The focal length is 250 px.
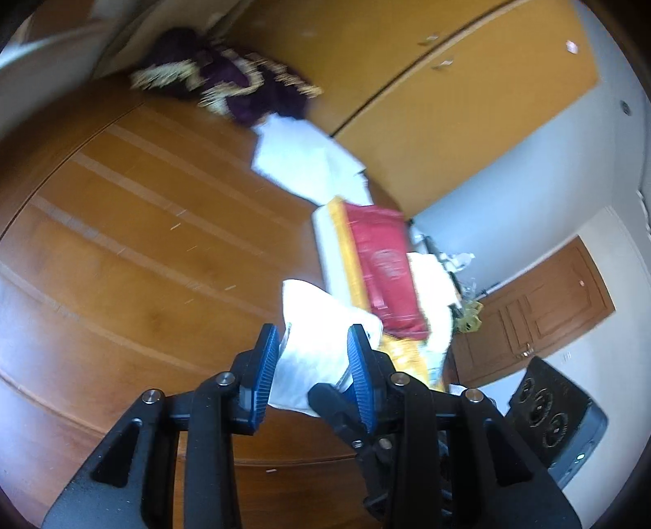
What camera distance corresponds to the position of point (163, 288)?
0.521ft

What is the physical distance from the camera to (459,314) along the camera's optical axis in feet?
5.435

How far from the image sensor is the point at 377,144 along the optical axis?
0.646 m

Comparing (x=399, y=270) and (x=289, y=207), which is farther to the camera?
(x=289, y=207)

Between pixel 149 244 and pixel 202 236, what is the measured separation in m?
0.052

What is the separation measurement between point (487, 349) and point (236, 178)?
10.092ft

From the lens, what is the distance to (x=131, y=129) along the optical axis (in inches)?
7.42

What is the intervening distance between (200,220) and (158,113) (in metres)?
0.184

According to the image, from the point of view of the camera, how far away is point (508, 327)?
7.419 feet

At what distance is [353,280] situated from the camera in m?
0.265

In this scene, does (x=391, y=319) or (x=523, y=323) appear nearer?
(x=391, y=319)

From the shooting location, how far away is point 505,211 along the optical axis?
1.626 meters

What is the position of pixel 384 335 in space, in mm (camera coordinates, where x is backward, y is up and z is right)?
(-241, -71, 60)

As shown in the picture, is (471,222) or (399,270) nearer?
(399,270)

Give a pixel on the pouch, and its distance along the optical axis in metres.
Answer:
[317,346], 0.121 metres

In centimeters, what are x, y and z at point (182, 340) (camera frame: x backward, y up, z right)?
(-15.3, -5.4, -10.1)

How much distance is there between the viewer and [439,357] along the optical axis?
28.2 centimetres

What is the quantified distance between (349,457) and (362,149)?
0.698 meters
